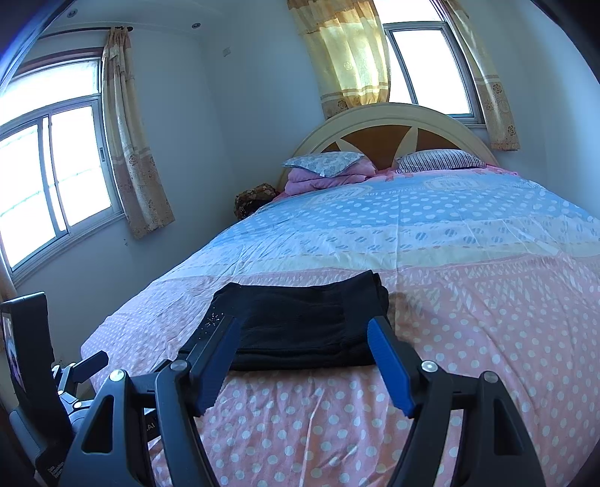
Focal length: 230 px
Find the distance between point (458, 165) and the camera.
44.0 inches.
Guess how far point (250, 274) is from the lens.
21.0 inches.
Find the distance between point (308, 437) and the camera.
6.4 inches.
Does point (317, 176) appear closer to the camera than point (485, 283) in this picture? Answer yes or no.
No.
Which one is closer to the lens, point (352, 175) or point (164, 349), in this image?
Point (164, 349).
